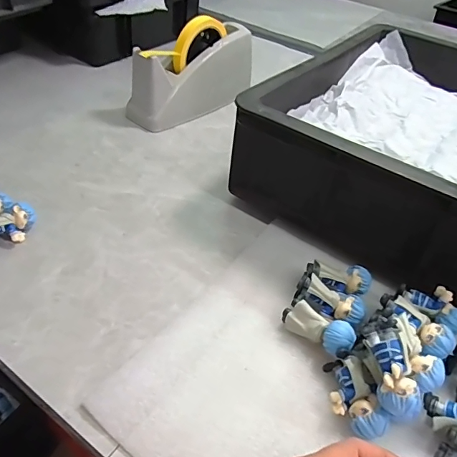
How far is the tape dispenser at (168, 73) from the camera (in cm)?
64.1
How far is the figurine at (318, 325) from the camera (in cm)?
35.8
